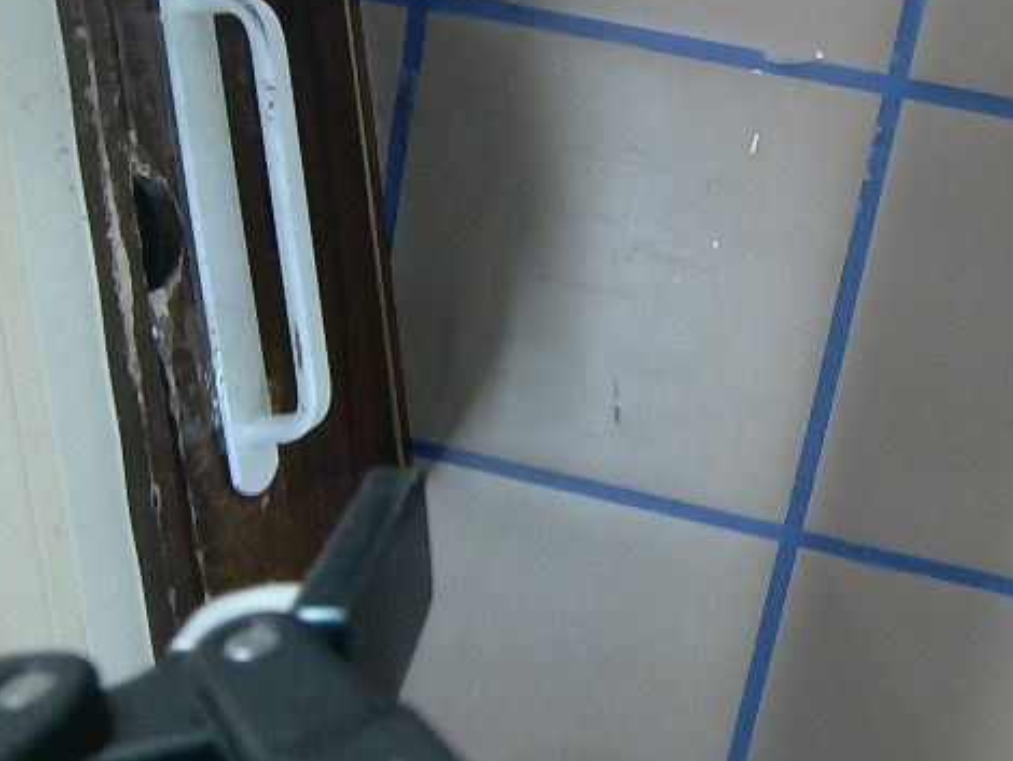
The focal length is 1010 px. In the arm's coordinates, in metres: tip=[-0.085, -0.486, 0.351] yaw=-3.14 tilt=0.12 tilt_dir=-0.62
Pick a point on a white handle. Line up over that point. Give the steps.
White handle: pixel (253, 430)
Where the gripper would land: (762, 227)
Offset right in the image ~ -0.180 m
Offset up in the image ~ -0.054 m
Image right, in the arm's axes = (cos(yaw), sin(yaw)) = (cos(-3.14), sin(-3.14)) = (-1.000, -0.002)
Image up, in the arm's axes = (-sin(yaw), cos(yaw)) = (0.002, -1.000)
Move = offset right * image right + offset up * image up = -0.180 * (-1.000, -0.002) + (-0.054) * (0.002, -1.000) = (0.180, 0.054) m
New position = tip + move = (-0.085, -0.486) + (0.180, 0.054) = (0.095, -0.432) m
Length of the move = sqrt(0.180**2 + 0.054**2) = 0.188 m
Lined up already (within 0.02 m)? 0.188 >= 0.02, so no
